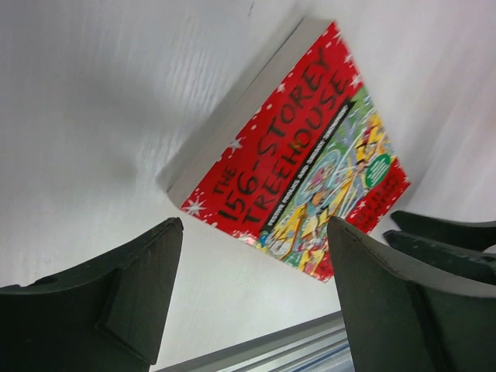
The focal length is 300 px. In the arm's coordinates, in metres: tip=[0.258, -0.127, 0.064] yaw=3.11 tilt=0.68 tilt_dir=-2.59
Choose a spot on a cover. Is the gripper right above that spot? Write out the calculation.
Cover: pixel (312, 158)
Where the gripper would land: (218, 193)
Error right in the picture ≈ 0.070 m
Error up in the picture ≈ 0.004 m
Picture right, in the arm's axes = (cos(yaw), sin(yaw)) = (cos(3.11), sin(3.11)) = (-1.000, 0.032)
Picture up, in the arm's axes = (-sin(yaw), cos(yaw)) = (-0.032, -1.000)
Move = error right × picture right + error up × picture up = 0.070 × (-1.000, 0.032) + 0.004 × (-0.032, -1.000) = (-0.070, -0.002) m
New position = tip + move = (0.258, -0.127) + (-0.070, -0.002) = (0.188, -0.129) m
Distance to move = √((-0.070)² + (-0.002)²) = 0.070 m
Lined up (within 0.02 m)? 0.070 ≥ 0.02, so no
